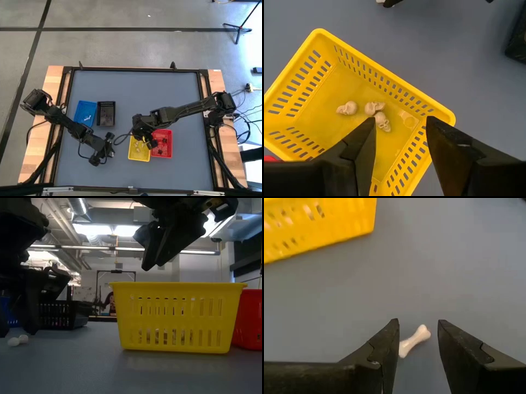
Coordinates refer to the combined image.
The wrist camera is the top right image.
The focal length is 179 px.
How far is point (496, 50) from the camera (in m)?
0.223
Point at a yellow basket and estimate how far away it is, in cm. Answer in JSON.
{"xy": [286, 97], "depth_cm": 17.3}
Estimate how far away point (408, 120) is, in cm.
20.9
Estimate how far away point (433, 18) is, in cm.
22.9
